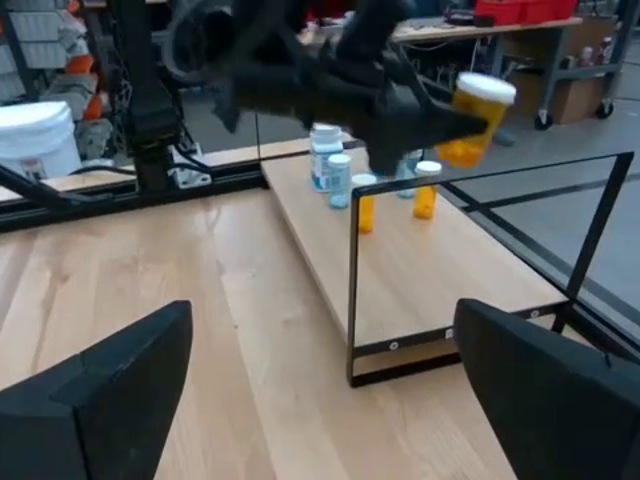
<question>Putting the white cap at x=487, y=87 into the spot the bottle at x=327, y=140 currently occupies means moving it which way in the image, right or left?
a. right
b. left</question>
<answer>b.</answer>
<question>With the camera looking straight north, which compass direction, west or east, leads from the bottle at x=327, y=140 toward the white cap at x=487, y=87?
a. west
b. east</question>
<answer>b.</answer>
<question>Imagine walking toward the camera from a point far beyond both objects along its line of sight. Which would you reach second, the white cap at x=487, y=87 or the bottle at x=327, y=140?
a. the white cap
b. the bottle</question>
<answer>a.</answer>
